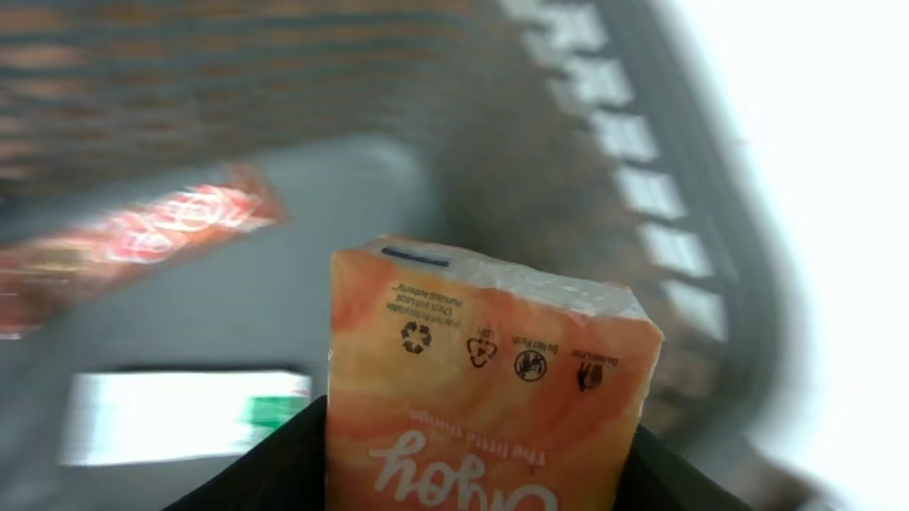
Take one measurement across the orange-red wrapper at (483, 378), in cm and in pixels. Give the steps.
Real size ≈ 5.0 cm
Endpoints: (330, 373), (648, 384)
Size in the image = √((648 − 330)² + (384 − 373)²) = 318 px
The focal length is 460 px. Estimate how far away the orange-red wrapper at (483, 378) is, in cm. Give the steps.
Distance from the camera = focal length × real size ÷ size in the image = 460 × 5.0 ÷ 318 = 7.2 cm
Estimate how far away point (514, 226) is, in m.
0.361
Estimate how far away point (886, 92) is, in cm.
37.5
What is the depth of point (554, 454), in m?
0.071
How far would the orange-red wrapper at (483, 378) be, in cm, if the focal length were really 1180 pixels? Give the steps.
Distance from the camera = focal length × real size ÷ size in the image = 1180 × 5.0 ÷ 318 = 18.6 cm
